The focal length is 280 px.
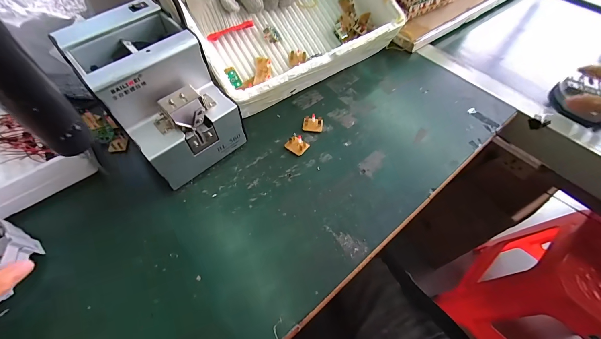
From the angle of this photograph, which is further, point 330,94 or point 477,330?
point 477,330

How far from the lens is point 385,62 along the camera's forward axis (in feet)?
1.682

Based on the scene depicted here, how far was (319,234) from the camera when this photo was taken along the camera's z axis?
0.340 m

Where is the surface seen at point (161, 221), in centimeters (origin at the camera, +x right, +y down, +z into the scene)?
(-17.8, 6.6, 35.2)

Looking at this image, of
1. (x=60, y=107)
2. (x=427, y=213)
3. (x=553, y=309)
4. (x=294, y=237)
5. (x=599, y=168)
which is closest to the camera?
(x=60, y=107)

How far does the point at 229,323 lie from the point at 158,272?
0.102 metres

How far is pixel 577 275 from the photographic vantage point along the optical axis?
57.5 cm

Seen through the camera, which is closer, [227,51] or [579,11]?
[227,51]

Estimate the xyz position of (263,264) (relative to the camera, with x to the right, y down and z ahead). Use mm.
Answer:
(-44, 113, 328)

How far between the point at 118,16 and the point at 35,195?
0.800 ft

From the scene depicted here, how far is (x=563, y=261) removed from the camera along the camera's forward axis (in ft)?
1.939

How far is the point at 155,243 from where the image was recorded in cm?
33.5

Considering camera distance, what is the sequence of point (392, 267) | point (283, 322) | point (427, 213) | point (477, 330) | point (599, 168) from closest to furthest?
point (283, 322) → point (599, 168) → point (392, 267) → point (477, 330) → point (427, 213)

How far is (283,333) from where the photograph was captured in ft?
0.936

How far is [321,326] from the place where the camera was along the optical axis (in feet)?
2.154

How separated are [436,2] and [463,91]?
0.672 feet

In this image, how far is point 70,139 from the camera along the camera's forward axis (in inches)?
8.95

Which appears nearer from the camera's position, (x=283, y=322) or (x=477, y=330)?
(x=283, y=322)

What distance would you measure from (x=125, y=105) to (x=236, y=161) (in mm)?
150

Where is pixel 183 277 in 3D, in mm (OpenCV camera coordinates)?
(-133, 122, 314)

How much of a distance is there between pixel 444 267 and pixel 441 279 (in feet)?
0.155

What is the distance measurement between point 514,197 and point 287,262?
70.5 cm

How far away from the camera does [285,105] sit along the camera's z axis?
1.501ft
